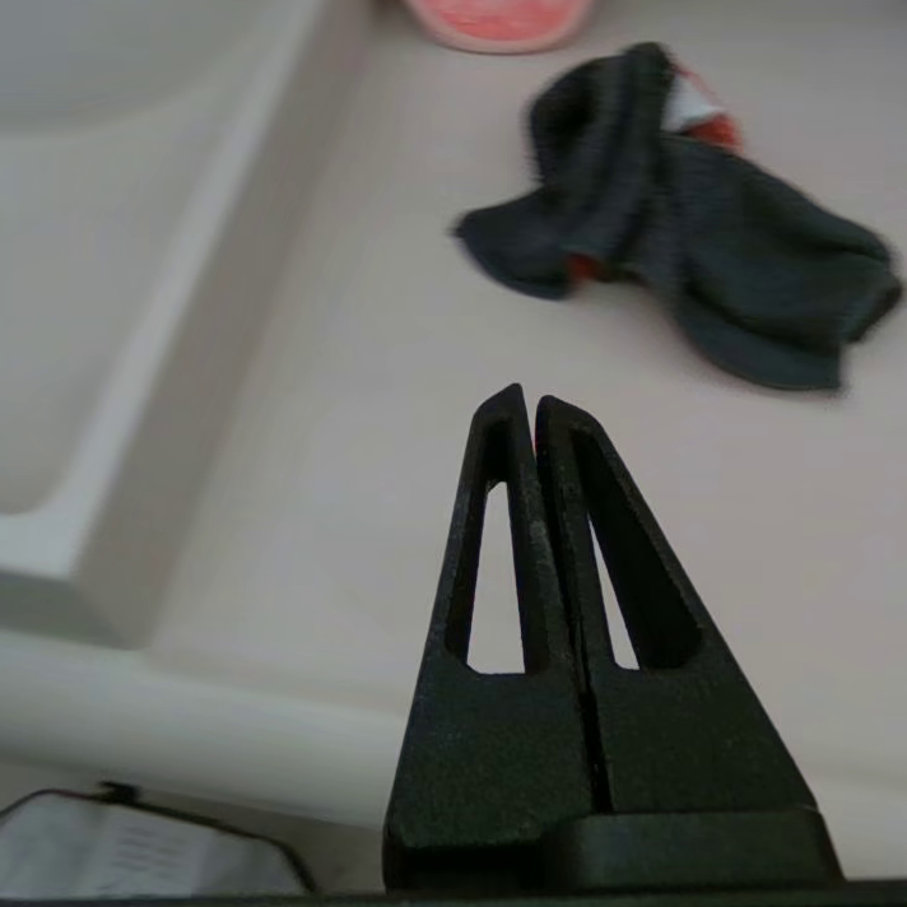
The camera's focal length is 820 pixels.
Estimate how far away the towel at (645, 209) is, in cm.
35.1
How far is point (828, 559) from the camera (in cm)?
28.7
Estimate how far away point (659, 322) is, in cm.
34.1
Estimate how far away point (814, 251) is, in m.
0.332
